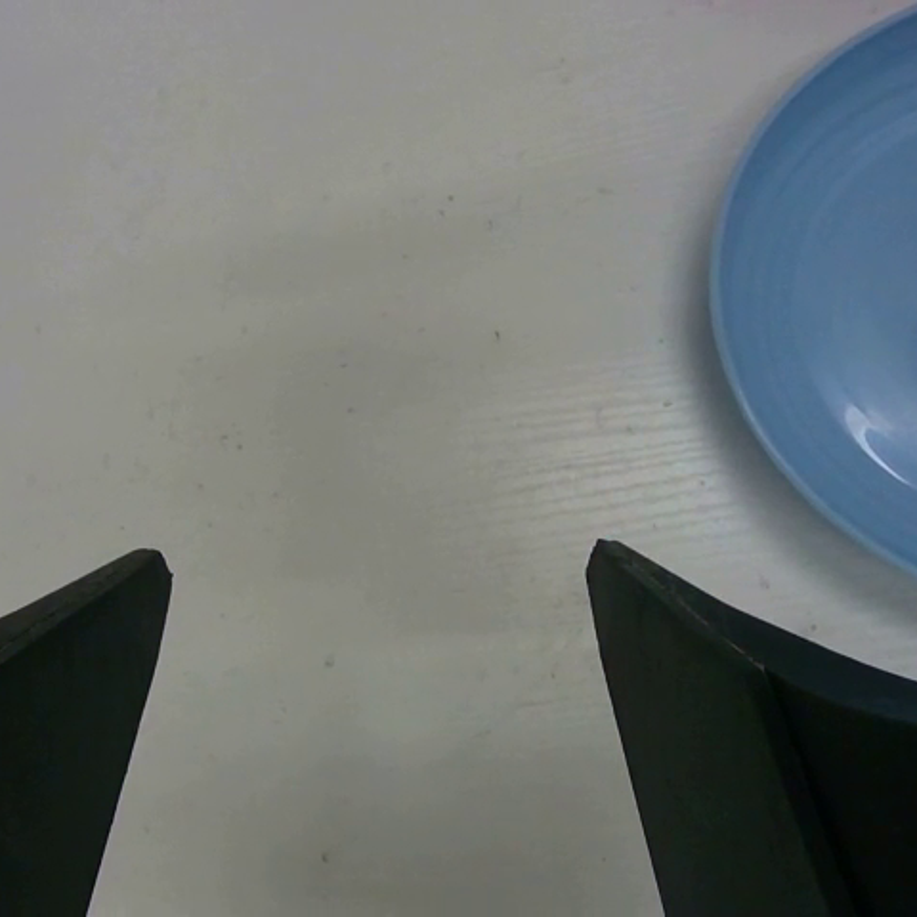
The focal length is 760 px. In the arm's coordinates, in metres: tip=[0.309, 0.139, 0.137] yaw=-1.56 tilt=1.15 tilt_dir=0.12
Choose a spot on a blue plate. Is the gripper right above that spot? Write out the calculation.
Blue plate: pixel (860, 281)
Where the gripper would land: (471, 605)
Gap right in the image ≈ 0.132 m
Gap up in the image ≈ 0.100 m
Image right, in the arm's axes = (cos(yaw), sin(yaw)) = (cos(-1.56), sin(-1.56)) = (0.011, -1.000)
Image up, in the arm's axes = (-sin(yaw), cos(yaw)) = (1.000, 0.011)
Move = gap right × image right + gap up × image up = 0.132 × (0.011, -1.000) + 0.100 × (1.000, 0.011) = (0.101, -0.131) m
Target = tip + move = (0.309, 0.139) + (0.101, -0.131) = (0.410, 0.008) m
Distance to move = √(0.101² + (-0.131)²) = 0.165 m
Lined up (within 0.02 m)? 0.165 ≥ 0.02, so no
